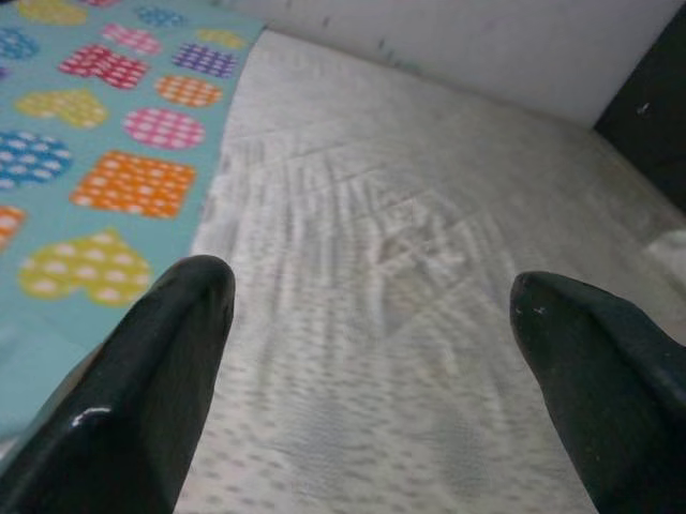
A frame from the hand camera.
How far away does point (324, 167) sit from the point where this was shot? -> Roughly 80.4 cm
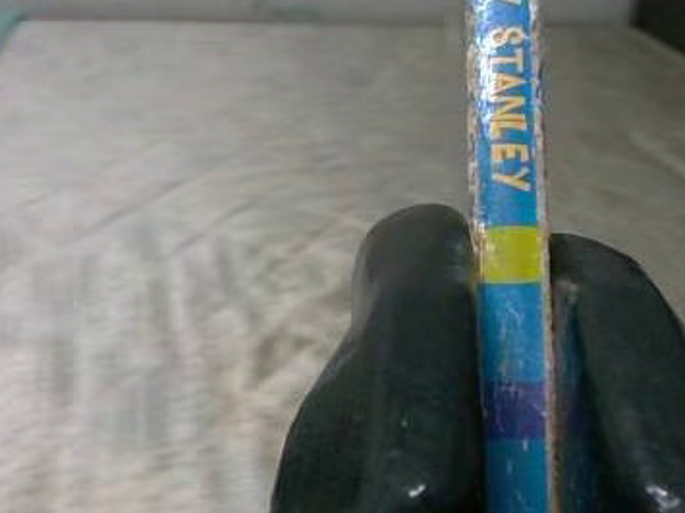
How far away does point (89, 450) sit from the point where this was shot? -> Roughly 59.4 cm
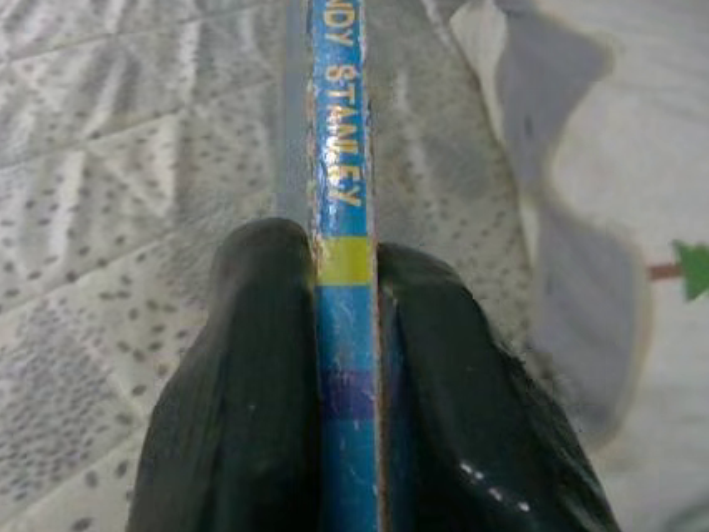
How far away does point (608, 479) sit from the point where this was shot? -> Roughly 39.8 cm
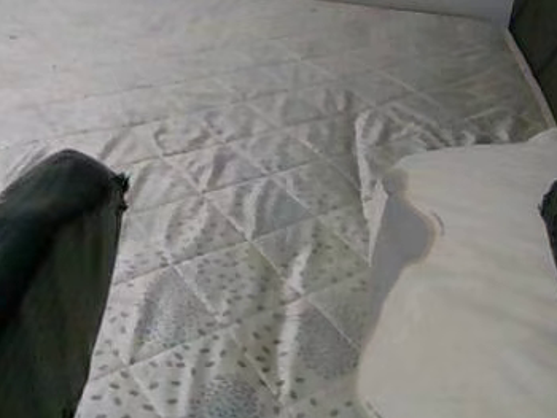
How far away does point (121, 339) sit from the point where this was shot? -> Roughly 58.5 cm
